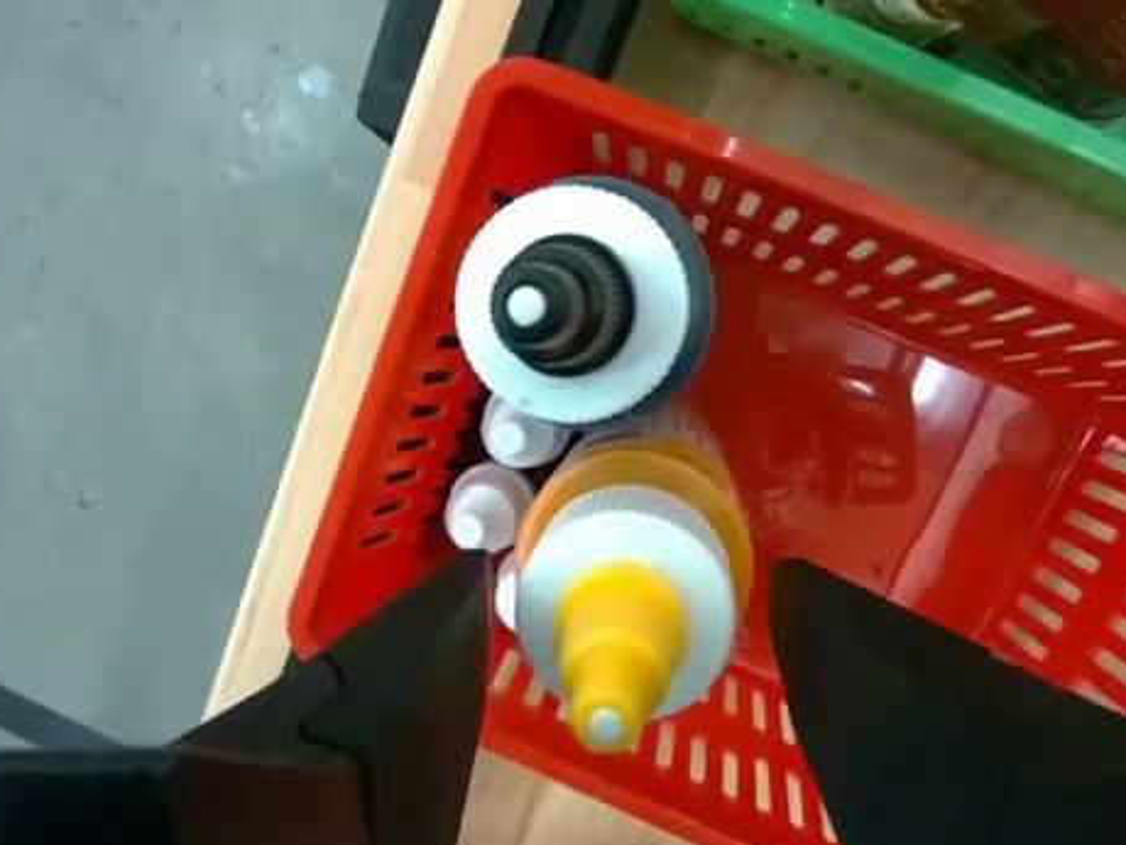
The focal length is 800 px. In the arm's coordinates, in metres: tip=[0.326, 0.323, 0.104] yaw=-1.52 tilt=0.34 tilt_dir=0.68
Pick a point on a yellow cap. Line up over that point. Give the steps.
Yellow cap: at (627, 589)
Spot straight below the gripper: (633, 586)
Offset right in the image ≈ 0.001 m
Offset up in the image ≈ 0.005 m
Image right, in the arm's axes = (cos(yaw), sin(yaw)) = (cos(-1.52), sin(-1.52)) = (0.051, -0.999)
Image up, in the arm's axes = (-sin(yaw), cos(yaw)) = (0.999, 0.051)
Move = offset right × image right + offset up × image up = 0.001 × (0.051, -0.999) + 0.005 × (0.999, 0.051) = (0.005, -0.001) m
New position = tip + move = (0.326, 0.323) + (0.005, -0.001) = (0.331, 0.322) m
Length of the move = √(0.005² + (-0.001)²) = 0.005 m
Already lined up (within 0.02 m)? 0.005 < 0.02, so yes
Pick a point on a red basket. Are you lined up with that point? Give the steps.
Red basket: at (1046, 513)
Spot straight below the gripper: (633, 586)
Offset right in the image ≈ 0.082 m
Offset up in the image ≈ -0.001 m
Image right, in the arm's axes = (cos(yaw), sin(yaw)) = (cos(-1.52), sin(-1.52)) = (0.051, -0.999)
Image up, in the arm's axes = (-sin(yaw), cos(yaw)) = (0.999, 0.051)
Move = offset right × image right + offset up × image up = 0.082 × (0.051, -0.999) + (-0.001) × (0.999, 0.051) = (0.003, -0.082) m
New position = tip + move = (0.326, 0.323) + (0.003, -0.082) = (0.329, 0.241) m
Length of the move = √(0.003² + (-0.082)²) = 0.082 m
Lined up (within 0.02 m)? 0.082 ≥ 0.02, so no
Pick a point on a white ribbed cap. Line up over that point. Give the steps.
White ribbed cap: at (664, 295)
Spot straight below the gripper: (633, 586)
Offset right in the image ≈ 0.005 m
Offset up in the image ≈ 0.038 m
Image right, in the arm's axes = (cos(yaw), sin(yaw)) = (cos(-1.52), sin(-1.52)) = (0.051, -0.999)
Image up, in the arm's axes = (-sin(yaw), cos(yaw)) = (0.999, 0.051)
Move = offset right × image right + offset up × image up = 0.005 × (0.051, -0.999) + 0.038 × (0.999, 0.051) = (0.038, -0.003) m
New position = tip + move = (0.326, 0.323) + (0.038, -0.003) = (0.364, 0.320) m
Length of the move = √(0.038² + (-0.003)²) = 0.038 m
Already lined up (within 0.02 m)? 0.038 ≥ 0.02, so no
